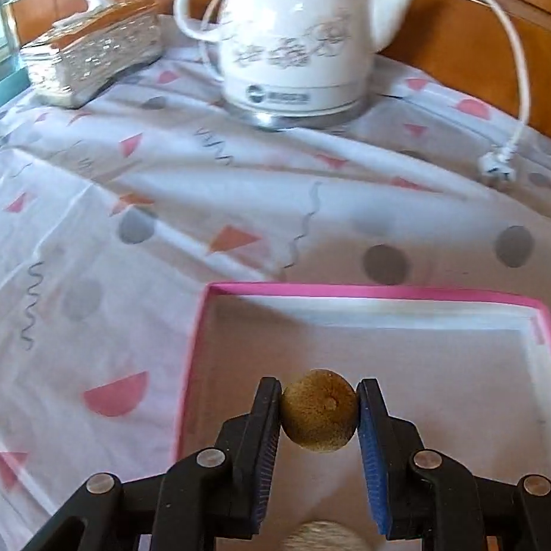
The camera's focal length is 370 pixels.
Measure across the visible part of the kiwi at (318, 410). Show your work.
True size ≈ 2.6 cm
Endpoints: (318, 369), (318, 451)
Apparent size = 451 - 369 = 82 px
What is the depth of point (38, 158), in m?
0.269
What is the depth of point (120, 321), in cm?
18.7
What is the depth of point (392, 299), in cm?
18.1
